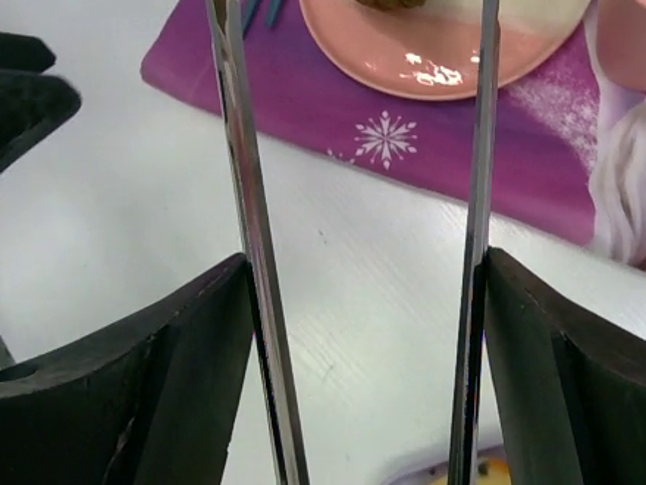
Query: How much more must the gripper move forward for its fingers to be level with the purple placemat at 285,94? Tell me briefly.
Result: 23.1 centimeters ahead.
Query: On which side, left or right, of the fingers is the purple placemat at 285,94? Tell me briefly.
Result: Confirmed: left.
